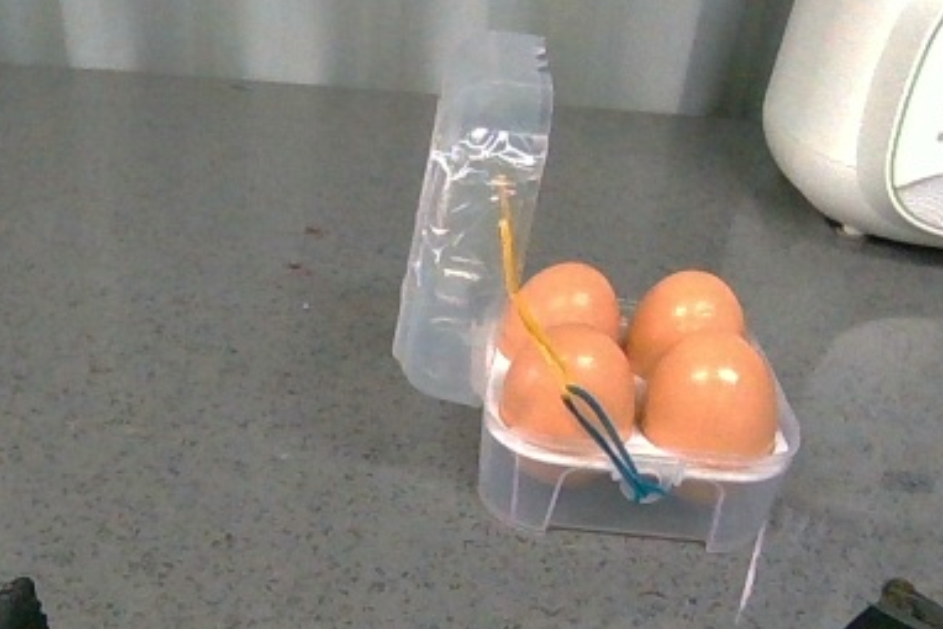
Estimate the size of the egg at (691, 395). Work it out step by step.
Real size: about 3.9 cm
Opposite edges: (645, 395), (776, 395)
Size in pixels = 776 - 645 = 131 px
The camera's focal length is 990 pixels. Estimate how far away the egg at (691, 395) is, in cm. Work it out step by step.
Depth = focal length * real size / size in pixels = 990 * 3.9 / 131 = 29.5 cm
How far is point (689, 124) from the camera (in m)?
0.732
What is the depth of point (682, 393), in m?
0.300
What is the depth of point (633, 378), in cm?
30.6
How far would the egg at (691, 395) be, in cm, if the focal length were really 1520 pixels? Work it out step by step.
Depth = focal length * real size / size in pixels = 1520 * 3.9 / 131 = 45.3 cm
